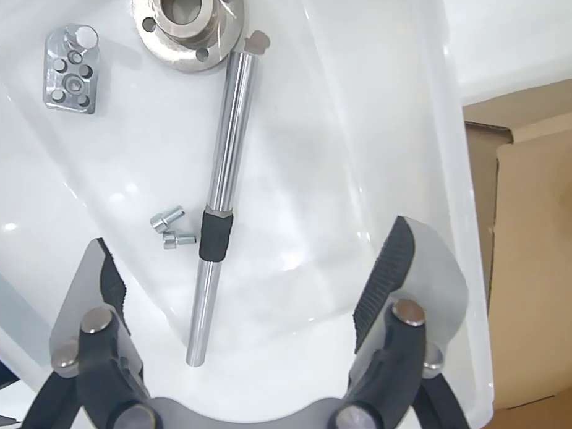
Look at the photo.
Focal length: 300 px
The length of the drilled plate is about 46 mm.
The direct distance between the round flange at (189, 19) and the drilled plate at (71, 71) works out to 72 mm.
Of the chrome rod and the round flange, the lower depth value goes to the round flange.
